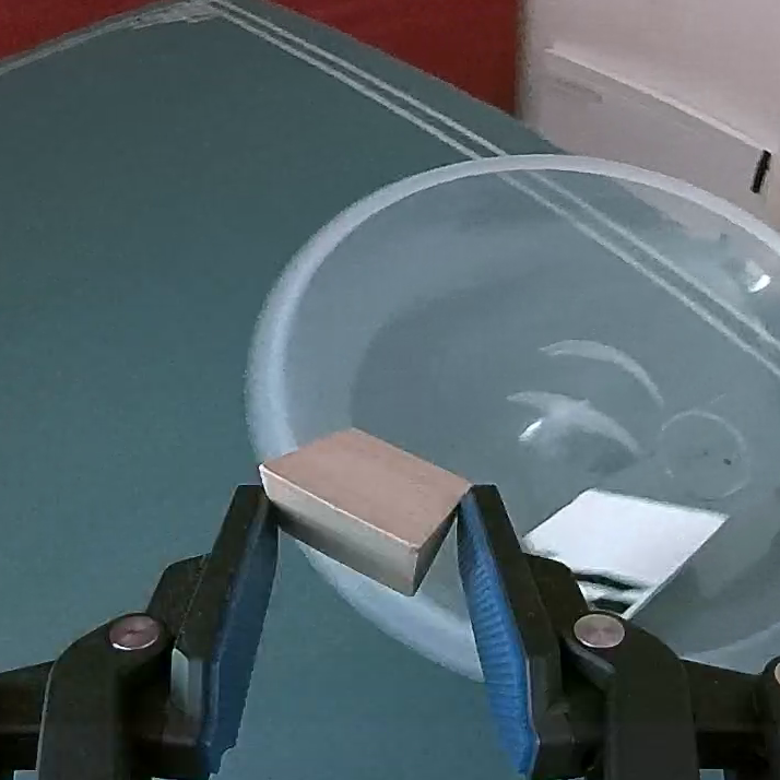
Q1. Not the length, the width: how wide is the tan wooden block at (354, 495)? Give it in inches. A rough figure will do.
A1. about 1 in

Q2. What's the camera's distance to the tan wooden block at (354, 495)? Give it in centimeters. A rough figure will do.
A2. about 11 cm

